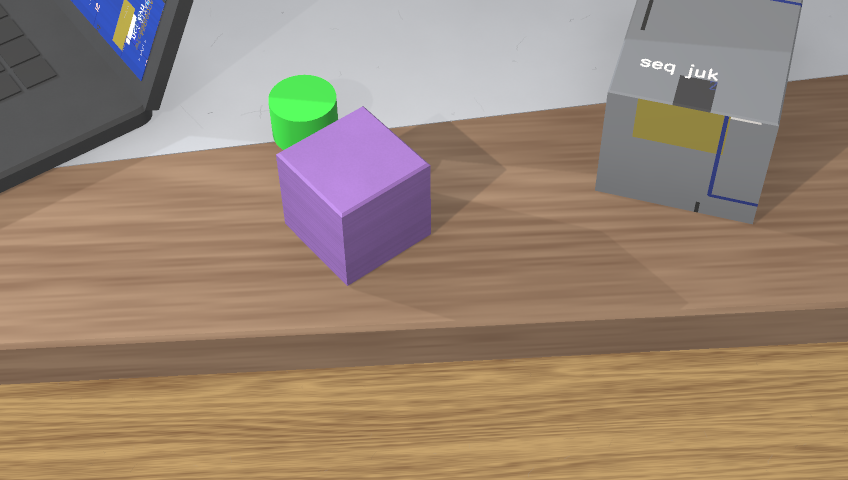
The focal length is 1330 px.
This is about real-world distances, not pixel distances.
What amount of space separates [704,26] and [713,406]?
812 millimetres

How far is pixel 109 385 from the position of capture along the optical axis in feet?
4.508

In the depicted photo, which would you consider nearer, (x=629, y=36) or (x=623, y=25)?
(x=629, y=36)

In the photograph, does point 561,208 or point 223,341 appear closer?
point 223,341

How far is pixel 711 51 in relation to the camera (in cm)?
59.0

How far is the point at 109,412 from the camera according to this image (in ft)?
4.437

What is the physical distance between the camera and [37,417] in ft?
4.427

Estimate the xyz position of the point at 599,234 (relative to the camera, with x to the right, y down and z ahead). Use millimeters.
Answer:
(80, -2, 606)

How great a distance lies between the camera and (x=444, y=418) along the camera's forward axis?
134.4cm

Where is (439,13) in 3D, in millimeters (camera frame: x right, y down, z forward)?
(8, -120, 707)

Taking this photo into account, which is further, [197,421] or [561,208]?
[197,421]

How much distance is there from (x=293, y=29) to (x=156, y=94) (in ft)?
0.302

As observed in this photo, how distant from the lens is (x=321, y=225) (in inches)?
22.64

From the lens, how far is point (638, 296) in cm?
58.3

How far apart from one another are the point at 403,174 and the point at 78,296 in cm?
15.4

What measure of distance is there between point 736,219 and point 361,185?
0.176 m

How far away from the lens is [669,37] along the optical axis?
59.6 centimetres

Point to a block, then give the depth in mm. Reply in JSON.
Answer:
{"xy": [355, 194], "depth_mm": 559}

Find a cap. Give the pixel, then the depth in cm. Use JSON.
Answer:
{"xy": [301, 108], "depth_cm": 62.8}
